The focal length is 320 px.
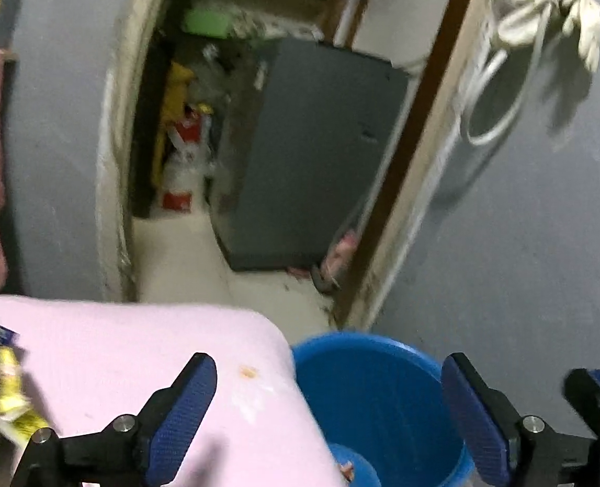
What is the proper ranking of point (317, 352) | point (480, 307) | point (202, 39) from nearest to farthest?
point (317, 352) < point (480, 307) < point (202, 39)

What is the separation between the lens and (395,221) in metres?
0.84

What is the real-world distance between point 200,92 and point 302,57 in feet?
2.44

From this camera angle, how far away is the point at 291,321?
1058mm

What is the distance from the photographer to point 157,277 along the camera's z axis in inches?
42.39

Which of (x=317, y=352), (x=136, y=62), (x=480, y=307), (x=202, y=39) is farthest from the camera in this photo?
(x=202, y=39)

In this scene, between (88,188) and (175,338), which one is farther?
(88,188)

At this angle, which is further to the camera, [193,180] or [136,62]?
[193,180]

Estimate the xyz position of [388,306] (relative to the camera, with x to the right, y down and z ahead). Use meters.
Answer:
(0.279, 0.200, 0.976)

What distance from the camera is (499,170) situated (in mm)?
669

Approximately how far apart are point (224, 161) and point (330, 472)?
1.26 m

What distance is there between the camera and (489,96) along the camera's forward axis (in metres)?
0.65

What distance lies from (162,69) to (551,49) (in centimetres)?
133.8

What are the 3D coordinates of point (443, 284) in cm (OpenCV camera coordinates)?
(39.8, 11.0, 82.7)

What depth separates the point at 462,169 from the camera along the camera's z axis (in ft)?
2.48

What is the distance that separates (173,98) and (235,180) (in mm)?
590

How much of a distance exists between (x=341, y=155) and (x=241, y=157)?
338mm

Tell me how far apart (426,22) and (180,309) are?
126.9cm

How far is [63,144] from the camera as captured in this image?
0.45 meters

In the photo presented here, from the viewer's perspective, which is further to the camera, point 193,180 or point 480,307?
point 193,180

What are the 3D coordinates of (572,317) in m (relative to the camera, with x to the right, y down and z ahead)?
(0.553, 0.140, 0.466)

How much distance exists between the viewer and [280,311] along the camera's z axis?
108.2 cm

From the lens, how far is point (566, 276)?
0.49 metres
